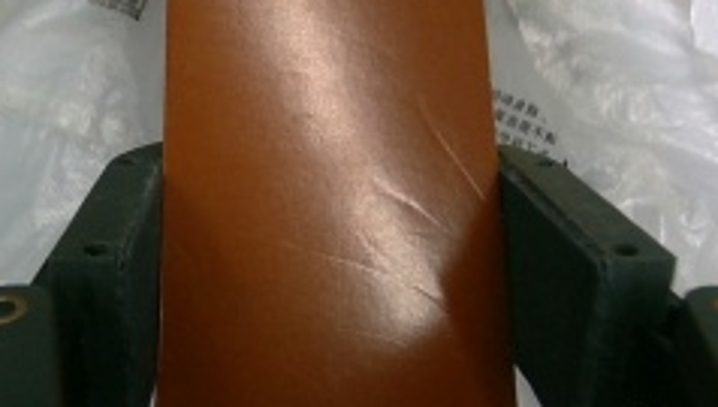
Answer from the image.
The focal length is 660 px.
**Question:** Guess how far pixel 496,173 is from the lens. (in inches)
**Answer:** ~3.8 inches

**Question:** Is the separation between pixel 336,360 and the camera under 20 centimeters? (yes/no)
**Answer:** Yes

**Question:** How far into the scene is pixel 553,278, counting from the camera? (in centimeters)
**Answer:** ~8.4 centimeters

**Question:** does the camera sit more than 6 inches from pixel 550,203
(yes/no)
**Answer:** No

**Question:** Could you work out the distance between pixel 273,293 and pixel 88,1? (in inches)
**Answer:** ~4.7 inches

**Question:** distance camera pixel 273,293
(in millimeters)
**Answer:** ~88 millimeters

